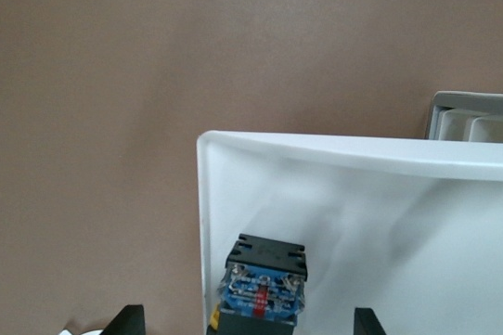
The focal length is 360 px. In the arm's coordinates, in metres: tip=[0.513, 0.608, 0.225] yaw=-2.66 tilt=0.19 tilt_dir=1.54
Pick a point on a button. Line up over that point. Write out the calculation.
Button: pixel (260, 301)
Going straight down, the gripper lands at: (252, 316)
Gap right in the picture: about 0.005 m
Gap up in the picture: about 0.016 m
Picture right, in the arm's axes = (cos(yaw), sin(yaw)) = (cos(-2.66), sin(-2.66)) = (-0.886, -0.463)
Picture up, in the arm's axes = (-sin(yaw), cos(yaw)) = (0.463, -0.886)
Move = gap right * picture right + gap up * picture up = 0.005 * (-0.886, -0.463) + 0.016 * (0.463, -0.886) = (0.003, -0.016) m
Goal = tip + move = (0.513, 0.608) + (0.003, -0.016) = (0.516, 0.592) m
Distance to move = sqrt(0.003^2 + (-0.016)^2) = 0.016 m
Lined up already (within 0.02 m)? 0.016 < 0.02, so yes
